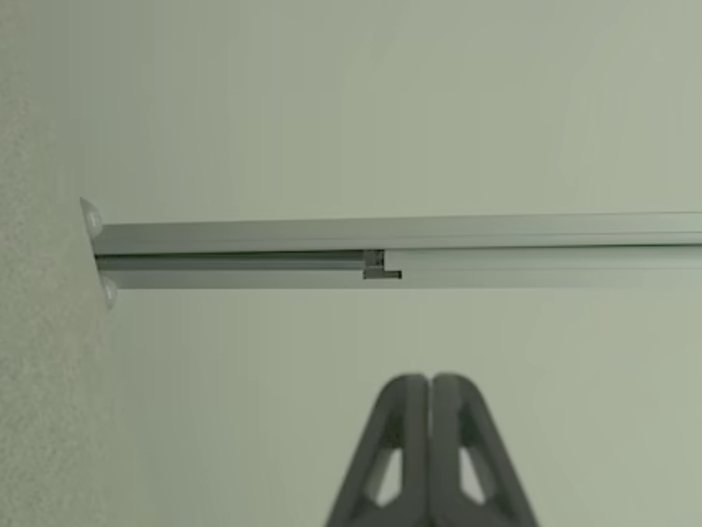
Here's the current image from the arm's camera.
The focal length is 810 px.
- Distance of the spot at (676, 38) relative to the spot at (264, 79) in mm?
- That's roughly 340 mm.
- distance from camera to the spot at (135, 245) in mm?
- The camera is 771 mm from the spot at (135, 245).
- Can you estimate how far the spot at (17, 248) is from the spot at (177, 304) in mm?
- Around 453 mm.
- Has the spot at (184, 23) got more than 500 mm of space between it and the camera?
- yep
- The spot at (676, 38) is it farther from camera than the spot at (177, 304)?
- nope
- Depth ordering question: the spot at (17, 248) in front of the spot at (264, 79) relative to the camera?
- yep
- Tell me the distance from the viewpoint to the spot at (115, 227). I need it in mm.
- The camera is 765 mm from the spot at (115, 227).
